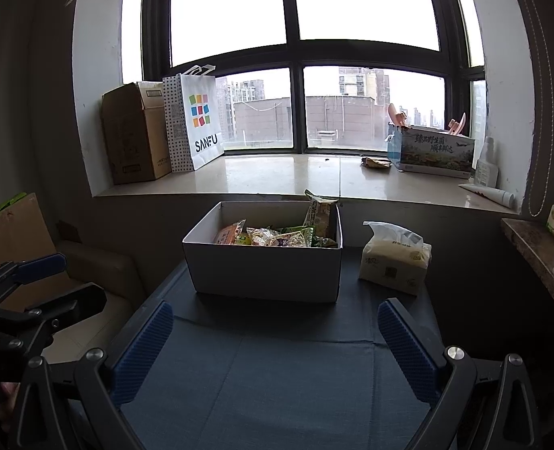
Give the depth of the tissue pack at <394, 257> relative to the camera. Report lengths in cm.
Estimated at 42.7 cm.
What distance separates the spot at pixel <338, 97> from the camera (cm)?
About 96.7 cm.
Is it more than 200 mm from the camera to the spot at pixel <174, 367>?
Yes
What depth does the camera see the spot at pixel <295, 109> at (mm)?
The camera is 1005 mm from the spot at pixel <295, 109>.
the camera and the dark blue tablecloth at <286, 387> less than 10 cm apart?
No
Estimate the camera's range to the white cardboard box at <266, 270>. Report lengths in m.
The white cardboard box at <266, 270> sits about 0.427 m away.
